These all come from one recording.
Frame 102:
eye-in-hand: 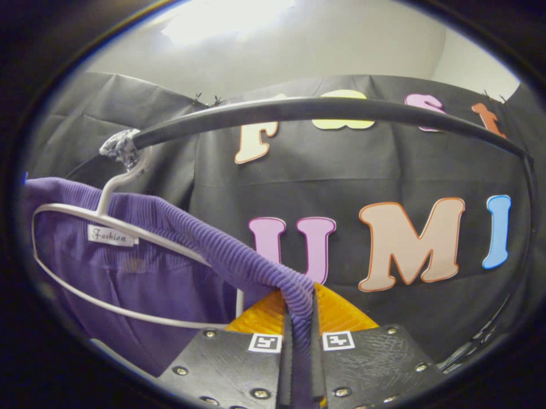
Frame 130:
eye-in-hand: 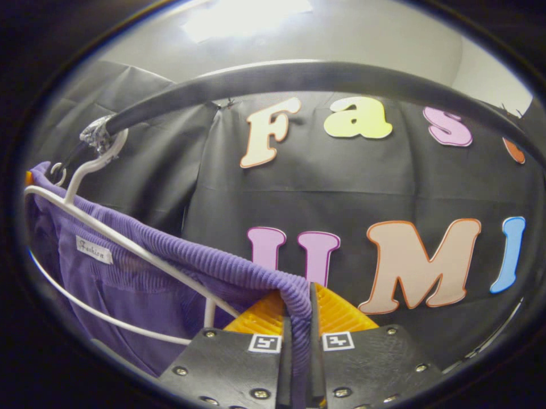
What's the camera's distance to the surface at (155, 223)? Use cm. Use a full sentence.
The range from the camera to the surface at (155, 223) is 58 cm.
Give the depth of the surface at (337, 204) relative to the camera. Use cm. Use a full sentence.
The camera sees the surface at (337, 204) at a depth of 46 cm.
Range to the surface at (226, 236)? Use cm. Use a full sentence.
Relative to the camera, the surface at (226, 236) sits at a depth of 62 cm.
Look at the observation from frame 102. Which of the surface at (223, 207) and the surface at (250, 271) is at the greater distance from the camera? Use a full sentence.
Looking at the surface at (223, 207) and the surface at (250, 271), the one further back is the surface at (223, 207).
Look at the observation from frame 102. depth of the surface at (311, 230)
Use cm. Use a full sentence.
In camera coordinates, the surface at (311, 230) has a depth of 52 cm.
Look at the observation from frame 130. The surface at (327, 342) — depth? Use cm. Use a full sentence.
The z-distance from the camera to the surface at (327, 342) is 5 cm.
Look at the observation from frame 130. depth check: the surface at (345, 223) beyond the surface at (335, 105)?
No
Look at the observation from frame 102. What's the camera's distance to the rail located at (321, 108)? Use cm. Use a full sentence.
The rail located at (321, 108) lies at roughly 9 cm from the camera.
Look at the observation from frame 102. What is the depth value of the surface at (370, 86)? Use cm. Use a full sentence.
From where the picture was taken, the surface at (370, 86) is about 55 cm away.
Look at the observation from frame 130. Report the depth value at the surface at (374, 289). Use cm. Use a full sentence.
Seen from the camera, the surface at (374, 289) lies at a depth of 35 cm.
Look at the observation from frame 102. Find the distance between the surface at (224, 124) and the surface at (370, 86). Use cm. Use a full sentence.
The distance from the surface at (224, 124) to the surface at (370, 86) is 83 cm.
